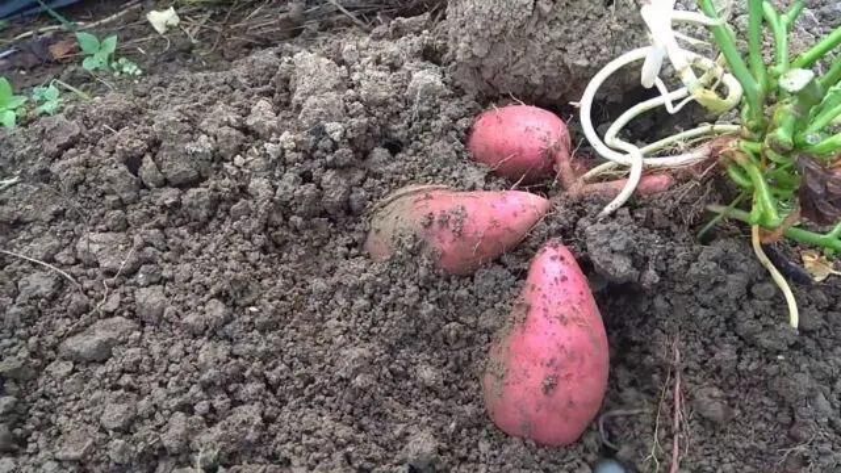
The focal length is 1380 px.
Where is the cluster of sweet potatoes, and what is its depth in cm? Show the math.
Pixel: (552, 292)
Opposite edges: (478, 118), (565, 442)
Apparent size = √((565 - 478)² + (442 - 118)²) = 335 px
Physical size ≈ 23.8 cm
Distance = focal length · physical size / apparent size = 1380 · 23.8 / 335 = 98.0 cm
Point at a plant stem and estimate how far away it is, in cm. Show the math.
Pixel: (775, 277)
Opposite edges: (750, 227), (798, 323)
Apparent size = √((798 - 750)² + (323 - 227)²) = 107 px
Physical size ≈ 7.6 cm
Distance = focal length · physical size / apparent size = 1380 · 7.6 / 107 = 98.0 cm
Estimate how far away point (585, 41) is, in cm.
106.0
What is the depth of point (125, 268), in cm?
104.7
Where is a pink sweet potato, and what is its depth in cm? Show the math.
Pixel: (549, 355)
Opposite edges: (536, 442), (563, 245)
Apparent size = √((563 - 536)² + (442 - 245)²) = 199 px
Physical size ≈ 13.9 cm
Distance = focal length · physical size / apparent size = 1380 · 13.9 / 199 = 96.4 cm
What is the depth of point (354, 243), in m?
1.06
